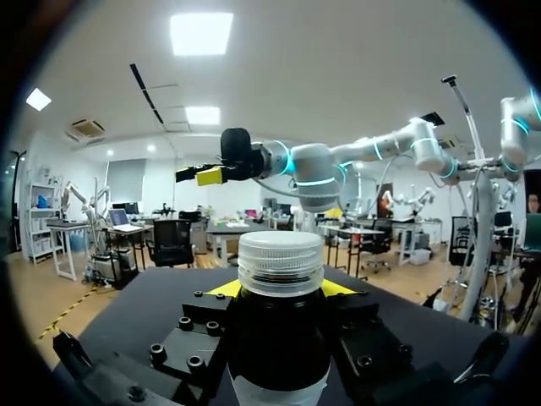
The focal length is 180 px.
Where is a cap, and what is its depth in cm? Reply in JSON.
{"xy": [280, 262], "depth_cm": 8.9}
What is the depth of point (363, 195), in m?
4.59
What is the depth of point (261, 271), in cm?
9.0
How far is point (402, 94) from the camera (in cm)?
150.8
